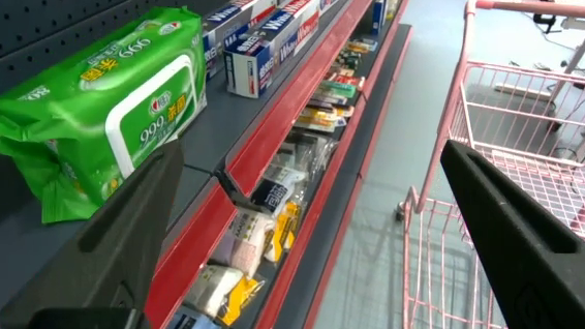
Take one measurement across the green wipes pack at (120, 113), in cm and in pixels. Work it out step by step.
Physical span ≈ 18.8 cm
Edges: (19, 169), (204, 67)
Span in the image = √((204 - 19)² + (169 - 67)²) = 211 px
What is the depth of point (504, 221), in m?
0.090
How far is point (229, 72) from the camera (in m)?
0.402
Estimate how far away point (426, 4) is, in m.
3.111
